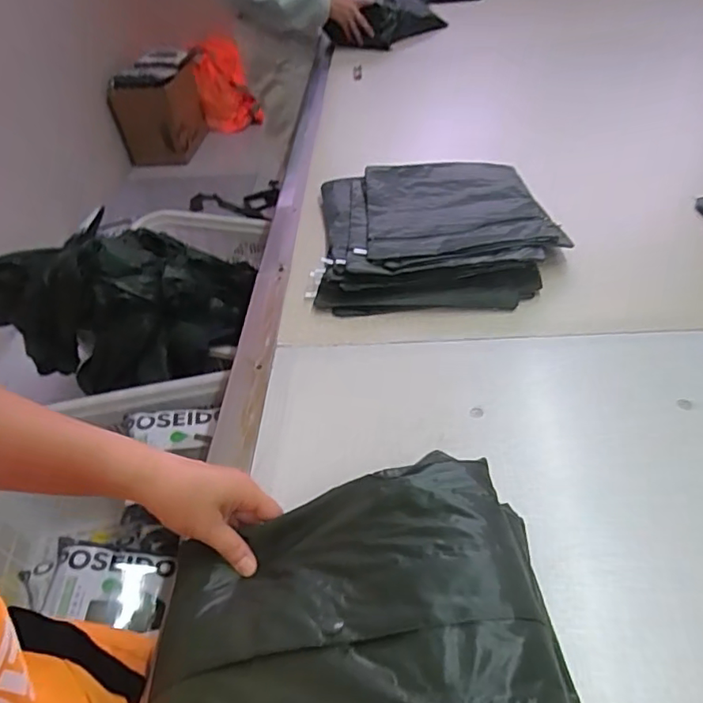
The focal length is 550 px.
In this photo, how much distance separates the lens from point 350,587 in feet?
1.218

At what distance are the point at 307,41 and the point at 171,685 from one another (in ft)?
5.279

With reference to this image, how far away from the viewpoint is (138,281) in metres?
1.313

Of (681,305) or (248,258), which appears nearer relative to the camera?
(681,305)

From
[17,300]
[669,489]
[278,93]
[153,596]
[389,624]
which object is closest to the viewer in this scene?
[389,624]

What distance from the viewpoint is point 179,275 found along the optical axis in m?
1.329

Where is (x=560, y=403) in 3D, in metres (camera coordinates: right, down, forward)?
(0.224, 0.056, 0.583)

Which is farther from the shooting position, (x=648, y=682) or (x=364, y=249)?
(x=364, y=249)

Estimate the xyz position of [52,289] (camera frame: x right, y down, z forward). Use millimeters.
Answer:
(-698, -145, 1333)

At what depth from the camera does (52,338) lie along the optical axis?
4.658 ft

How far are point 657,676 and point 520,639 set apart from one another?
16.3 cm

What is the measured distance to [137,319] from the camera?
4.382 ft

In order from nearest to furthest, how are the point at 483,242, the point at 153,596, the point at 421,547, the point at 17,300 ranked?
1. the point at 421,547
2. the point at 483,242
3. the point at 153,596
4. the point at 17,300

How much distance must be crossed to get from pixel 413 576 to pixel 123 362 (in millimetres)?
1218

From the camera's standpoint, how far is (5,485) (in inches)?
15.35

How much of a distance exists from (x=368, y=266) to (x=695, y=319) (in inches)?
16.60

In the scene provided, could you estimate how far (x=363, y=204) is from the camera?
92.4cm

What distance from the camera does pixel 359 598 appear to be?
362mm

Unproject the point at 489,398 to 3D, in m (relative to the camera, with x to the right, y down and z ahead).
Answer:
(0.152, 0.052, 0.603)

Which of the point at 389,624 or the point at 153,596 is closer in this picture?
the point at 389,624

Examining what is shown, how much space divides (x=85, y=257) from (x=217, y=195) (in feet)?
4.499

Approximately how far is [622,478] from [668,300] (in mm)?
306

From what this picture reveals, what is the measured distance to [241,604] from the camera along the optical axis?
0.392 metres
